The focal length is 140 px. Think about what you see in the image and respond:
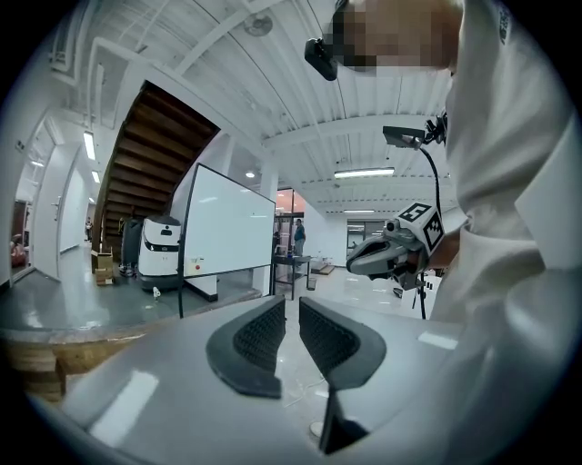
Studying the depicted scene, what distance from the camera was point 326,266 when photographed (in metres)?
5.567

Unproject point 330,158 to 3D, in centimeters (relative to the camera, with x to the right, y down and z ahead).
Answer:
(82.1, -149.3, 257.8)

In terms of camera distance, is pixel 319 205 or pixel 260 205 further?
pixel 319 205

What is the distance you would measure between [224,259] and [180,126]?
203.0 centimetres

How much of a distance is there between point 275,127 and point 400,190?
4.163 meters

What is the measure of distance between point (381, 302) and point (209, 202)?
132.39 inches

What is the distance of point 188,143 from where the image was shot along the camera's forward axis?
65.11 inches

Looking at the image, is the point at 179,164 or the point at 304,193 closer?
the point at 179,164

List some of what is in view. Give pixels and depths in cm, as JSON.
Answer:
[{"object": "whiteboard", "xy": [231, 227], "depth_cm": 127.9}]

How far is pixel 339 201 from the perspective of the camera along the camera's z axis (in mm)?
5126

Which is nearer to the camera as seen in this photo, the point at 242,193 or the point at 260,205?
the point at 242,193

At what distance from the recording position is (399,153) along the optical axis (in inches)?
82.38

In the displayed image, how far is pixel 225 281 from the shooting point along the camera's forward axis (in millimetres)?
2538

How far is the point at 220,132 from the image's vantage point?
1952 mm

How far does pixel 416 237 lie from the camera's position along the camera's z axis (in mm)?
186

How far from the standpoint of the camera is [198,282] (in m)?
1.678

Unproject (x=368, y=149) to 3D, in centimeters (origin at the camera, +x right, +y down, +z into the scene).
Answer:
(148.4, -155.2, 218.1)

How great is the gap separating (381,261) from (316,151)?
2.801 metres
